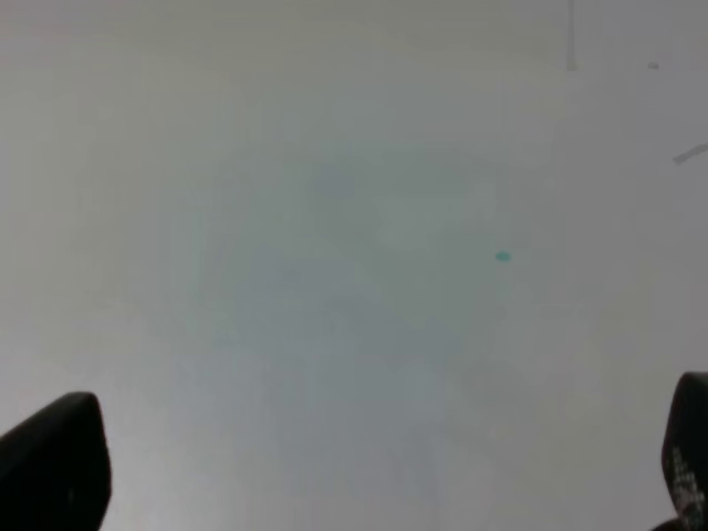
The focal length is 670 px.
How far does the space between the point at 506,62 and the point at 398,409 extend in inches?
11.35

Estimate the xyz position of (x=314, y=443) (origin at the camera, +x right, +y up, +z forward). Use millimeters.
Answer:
(-21, -97, 363)

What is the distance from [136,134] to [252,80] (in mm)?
95

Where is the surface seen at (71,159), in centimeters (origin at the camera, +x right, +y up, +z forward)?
(-19.5, 7.1, 46.9)

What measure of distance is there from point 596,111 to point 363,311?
0.234 meters

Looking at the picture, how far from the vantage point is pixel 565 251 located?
0.426 metres

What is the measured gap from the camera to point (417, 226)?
1.434 ft

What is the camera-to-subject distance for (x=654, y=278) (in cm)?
41.5

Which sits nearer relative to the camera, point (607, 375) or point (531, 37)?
point (607, 375)

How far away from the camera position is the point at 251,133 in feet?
1.577

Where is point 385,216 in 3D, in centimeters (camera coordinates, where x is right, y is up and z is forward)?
(2.1, 3.1, 44.2)

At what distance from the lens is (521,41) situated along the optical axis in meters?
0.527

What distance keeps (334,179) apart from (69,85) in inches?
8.61

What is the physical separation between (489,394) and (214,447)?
153 mm

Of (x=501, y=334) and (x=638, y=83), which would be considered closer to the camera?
(x=501, y=334)

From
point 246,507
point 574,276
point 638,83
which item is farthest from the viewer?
point 638,83

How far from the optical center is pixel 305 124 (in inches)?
19.07

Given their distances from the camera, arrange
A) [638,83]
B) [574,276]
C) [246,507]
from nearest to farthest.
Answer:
[246,507]
[574,276]
[638,83]

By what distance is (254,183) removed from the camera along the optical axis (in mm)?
457

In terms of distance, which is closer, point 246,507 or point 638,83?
point 246,507

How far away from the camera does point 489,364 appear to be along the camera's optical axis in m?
0.386

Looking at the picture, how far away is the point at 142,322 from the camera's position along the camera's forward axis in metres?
0.402

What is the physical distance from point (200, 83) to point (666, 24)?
36.6 cm
